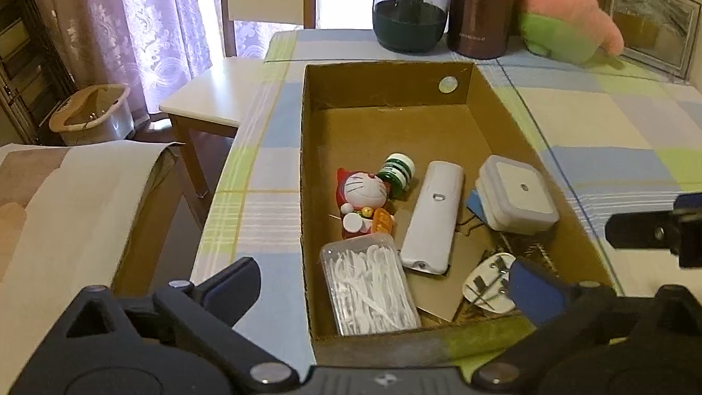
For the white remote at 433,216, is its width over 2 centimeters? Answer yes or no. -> yes
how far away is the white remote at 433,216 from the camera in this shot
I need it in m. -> The camera is 0.33 meters from the white remote at 433,216.
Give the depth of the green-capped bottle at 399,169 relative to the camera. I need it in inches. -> I'd say 14 inches.
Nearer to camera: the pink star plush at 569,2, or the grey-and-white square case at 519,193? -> Should be the grey-and-white square case.
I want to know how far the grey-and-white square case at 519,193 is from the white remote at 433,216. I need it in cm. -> I'd say 8 centimeters.
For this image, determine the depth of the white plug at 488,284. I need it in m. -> The white plug at 488,284 sits about 0.28 meters away.
